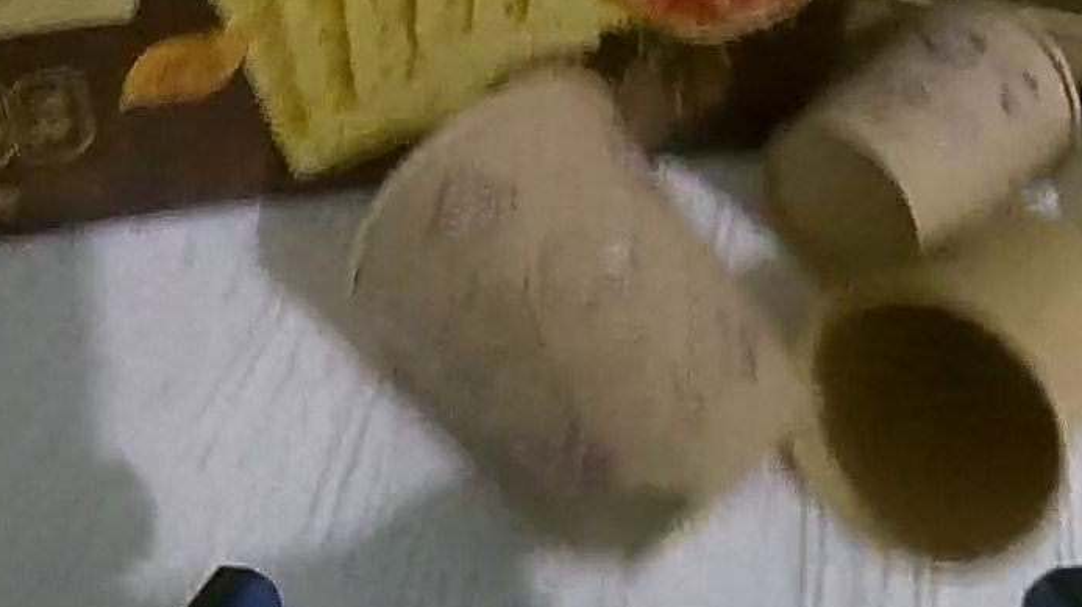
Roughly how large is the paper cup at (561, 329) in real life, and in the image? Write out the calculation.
Actual span ≈ 8.6 cm
Edge pixels: (428, 139), (691, 513)
Span in pixels = √((691 - 428)² + (513 - 139)²) = 457 px
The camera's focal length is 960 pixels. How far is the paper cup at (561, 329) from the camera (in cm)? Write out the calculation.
Distance from the camera = focal length · actual span / span in pixels = 960 · 8.6 / 457 = 18.1 cm
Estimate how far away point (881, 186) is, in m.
0.242
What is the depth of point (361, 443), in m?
0.207
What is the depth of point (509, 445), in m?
0.186
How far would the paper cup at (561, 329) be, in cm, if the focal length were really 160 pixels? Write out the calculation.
Distance from the camera = focal length · actual span / span in pixels = 160 · 8.6 / 457 = 3.0 cm
